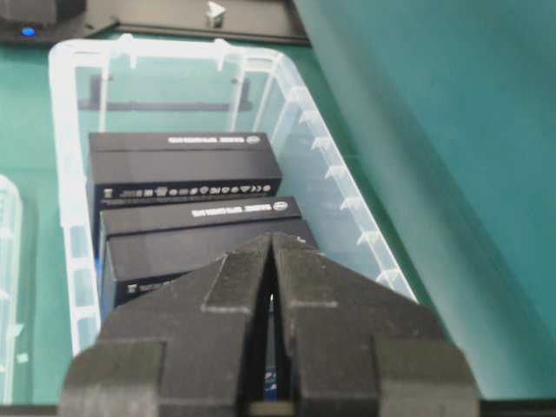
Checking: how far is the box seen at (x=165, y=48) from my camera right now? 445 millimetres, roughly.
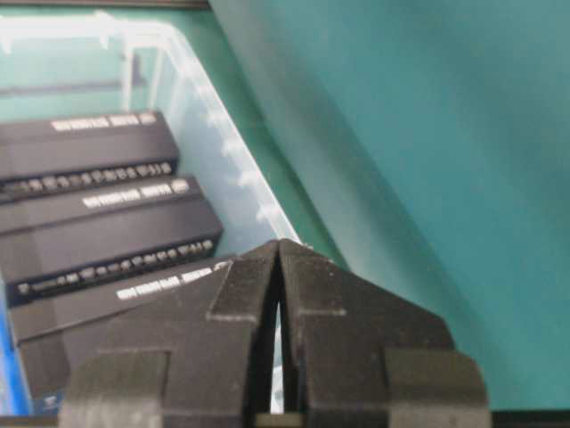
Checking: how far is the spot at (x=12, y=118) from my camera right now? 461 millimetres, roughly.
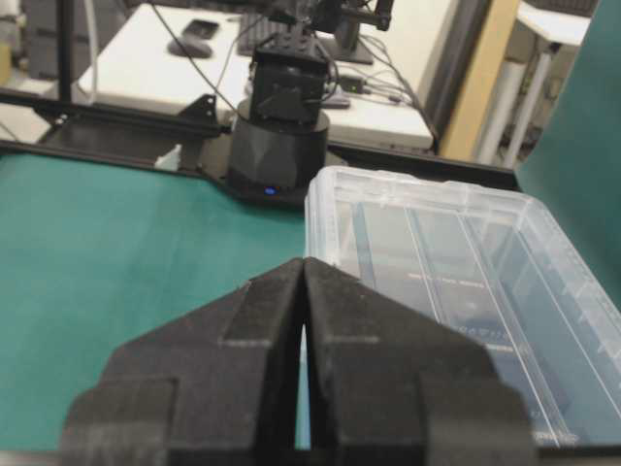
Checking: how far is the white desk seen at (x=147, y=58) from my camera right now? 1253 millimetres, roughly.
